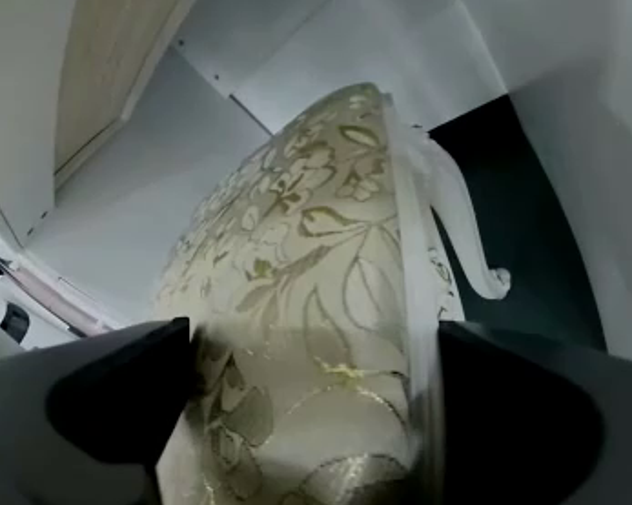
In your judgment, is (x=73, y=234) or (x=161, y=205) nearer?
(x=73, y=234)

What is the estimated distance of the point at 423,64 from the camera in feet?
1.62

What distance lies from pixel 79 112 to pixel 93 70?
7.3cm

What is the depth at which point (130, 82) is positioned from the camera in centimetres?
31.2

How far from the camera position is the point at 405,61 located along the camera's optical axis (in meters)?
0.49

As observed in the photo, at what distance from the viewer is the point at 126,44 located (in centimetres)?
21.3

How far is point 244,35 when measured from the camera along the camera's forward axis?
48.7 centimetres

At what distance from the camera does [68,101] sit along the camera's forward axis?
7.96 inches

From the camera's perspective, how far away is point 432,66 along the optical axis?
0.49 metres

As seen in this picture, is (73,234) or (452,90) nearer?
(73,234)

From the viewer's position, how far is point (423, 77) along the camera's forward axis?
1.710 feet

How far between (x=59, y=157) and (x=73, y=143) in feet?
0.10

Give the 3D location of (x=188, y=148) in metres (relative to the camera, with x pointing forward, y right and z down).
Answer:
(0.546, -0.288, -0.223)

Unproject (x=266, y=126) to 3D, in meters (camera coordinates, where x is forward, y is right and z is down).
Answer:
(0.730, -0.145, -0.362)

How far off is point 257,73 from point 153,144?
12.33 inches

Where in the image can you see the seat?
(316, 226)

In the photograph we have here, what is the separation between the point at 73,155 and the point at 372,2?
61.0 centimetres

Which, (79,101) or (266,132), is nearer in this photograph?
(79,101)
